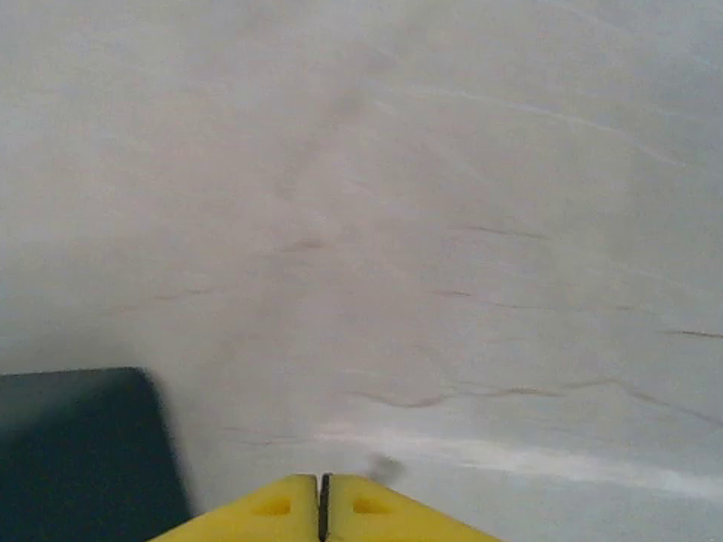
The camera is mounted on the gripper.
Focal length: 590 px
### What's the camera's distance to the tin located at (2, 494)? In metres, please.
0.150 metres

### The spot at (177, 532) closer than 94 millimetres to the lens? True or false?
true

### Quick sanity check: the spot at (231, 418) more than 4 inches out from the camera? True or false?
true

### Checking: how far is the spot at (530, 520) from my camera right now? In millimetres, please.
158 millimetres

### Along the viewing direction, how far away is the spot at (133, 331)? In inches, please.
8.2 inches

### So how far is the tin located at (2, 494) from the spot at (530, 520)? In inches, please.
5.6 inches

